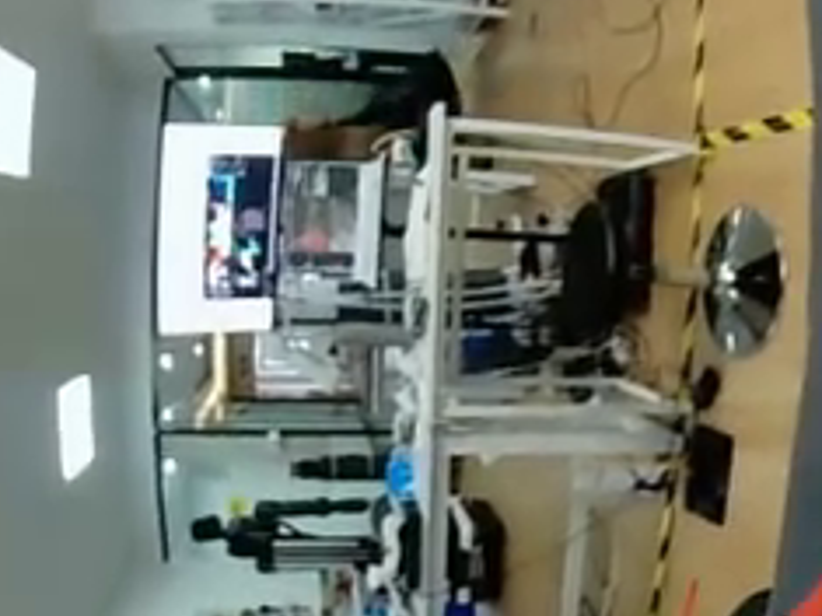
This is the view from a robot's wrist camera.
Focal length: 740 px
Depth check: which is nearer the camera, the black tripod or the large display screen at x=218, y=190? The large display screen, by the look of it.
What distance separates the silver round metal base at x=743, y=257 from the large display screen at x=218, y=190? Straight line: 1433 mm.
